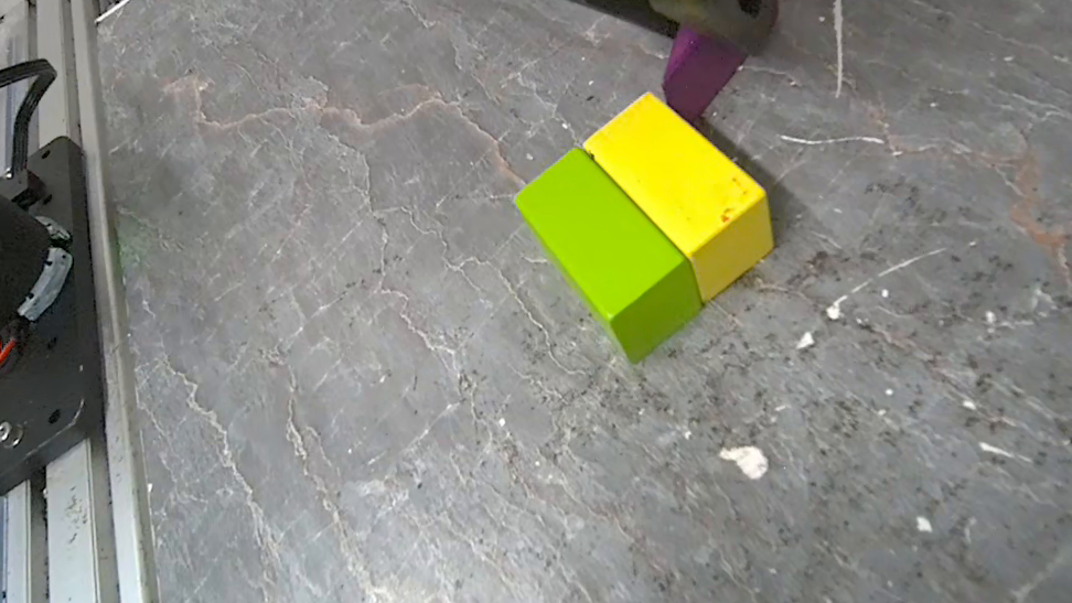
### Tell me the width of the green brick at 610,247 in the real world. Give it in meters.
0.03 meters.

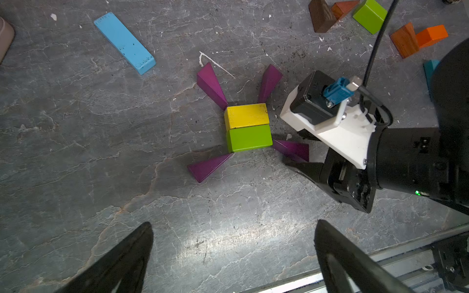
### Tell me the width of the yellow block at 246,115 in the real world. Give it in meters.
0.03 meters.

